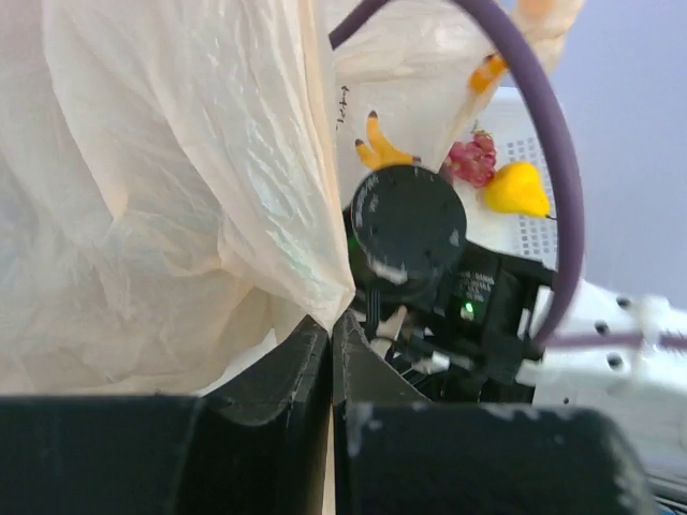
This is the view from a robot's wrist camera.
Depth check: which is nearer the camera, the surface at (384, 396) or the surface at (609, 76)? the surface at (384, 396)
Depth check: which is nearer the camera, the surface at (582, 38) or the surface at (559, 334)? the surface at (559, 334)
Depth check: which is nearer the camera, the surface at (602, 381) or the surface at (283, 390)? the surface at (283, 390)
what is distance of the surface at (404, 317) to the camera 28.7 cm
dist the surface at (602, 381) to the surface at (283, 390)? 23.9 cm
